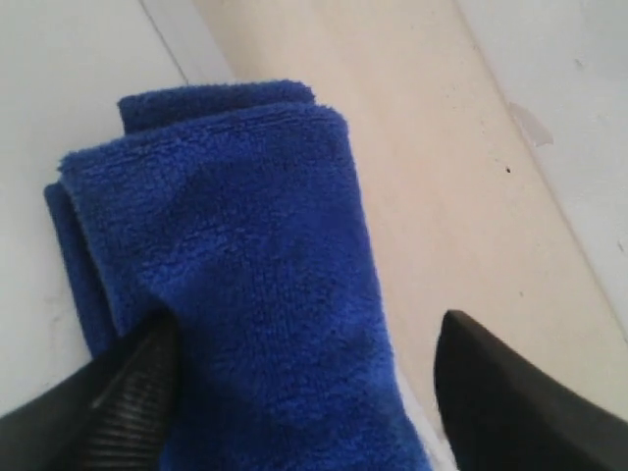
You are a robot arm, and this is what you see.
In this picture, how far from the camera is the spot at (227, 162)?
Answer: That's 11.0 centimeters.
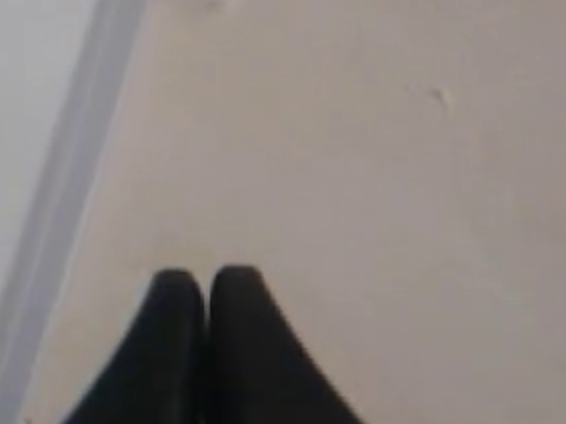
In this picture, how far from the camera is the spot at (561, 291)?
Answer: That's 31.0 centimeters.
